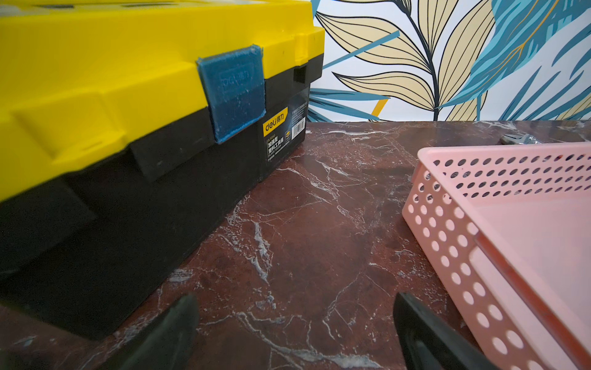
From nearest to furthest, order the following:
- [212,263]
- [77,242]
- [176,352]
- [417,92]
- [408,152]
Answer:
[176,352] → [77,242] → [212,263] → [408,152] → [417,92]

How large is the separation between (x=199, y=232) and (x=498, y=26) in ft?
1.970

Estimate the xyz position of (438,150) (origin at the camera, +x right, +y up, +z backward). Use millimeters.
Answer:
(143, 31, -206)

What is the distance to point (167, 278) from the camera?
0.628 feet

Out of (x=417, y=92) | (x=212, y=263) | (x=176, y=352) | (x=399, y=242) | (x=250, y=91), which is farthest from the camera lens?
(x=417, y=92)

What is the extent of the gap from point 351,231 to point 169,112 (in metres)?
0.201

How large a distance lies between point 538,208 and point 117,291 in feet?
1.499

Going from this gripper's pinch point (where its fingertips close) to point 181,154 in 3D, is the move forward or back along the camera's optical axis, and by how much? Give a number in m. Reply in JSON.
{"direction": "forward", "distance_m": 0.045}

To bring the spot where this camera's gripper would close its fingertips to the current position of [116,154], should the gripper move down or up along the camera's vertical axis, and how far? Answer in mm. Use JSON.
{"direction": "up", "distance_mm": 64}

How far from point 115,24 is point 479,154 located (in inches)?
11.90

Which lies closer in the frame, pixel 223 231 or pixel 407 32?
pixel 223 231

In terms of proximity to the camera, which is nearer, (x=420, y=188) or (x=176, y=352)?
(x=176, y=352)

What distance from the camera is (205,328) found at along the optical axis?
16.5cm

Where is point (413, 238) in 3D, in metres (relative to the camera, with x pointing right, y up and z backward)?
(0.133, -0.057, -0.232)

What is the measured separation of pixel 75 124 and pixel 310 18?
10.00 inches

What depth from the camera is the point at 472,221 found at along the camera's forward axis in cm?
14.5

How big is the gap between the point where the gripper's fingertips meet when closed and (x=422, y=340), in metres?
0.051

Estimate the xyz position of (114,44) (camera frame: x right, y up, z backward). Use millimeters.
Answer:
(-89, 64, -102)

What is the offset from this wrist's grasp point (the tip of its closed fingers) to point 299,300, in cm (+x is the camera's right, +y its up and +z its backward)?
(0.4, -4.6, -8.7)

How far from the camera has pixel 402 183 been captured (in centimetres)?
29.8

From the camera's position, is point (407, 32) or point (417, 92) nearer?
point (407, 32)

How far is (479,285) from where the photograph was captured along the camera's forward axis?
15.3 centimetres

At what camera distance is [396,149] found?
14.24 inches

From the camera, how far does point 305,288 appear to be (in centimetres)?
19.0

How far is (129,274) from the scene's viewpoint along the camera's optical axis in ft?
0.490

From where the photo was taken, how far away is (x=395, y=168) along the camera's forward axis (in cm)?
32.3

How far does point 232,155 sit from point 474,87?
1.784 ft
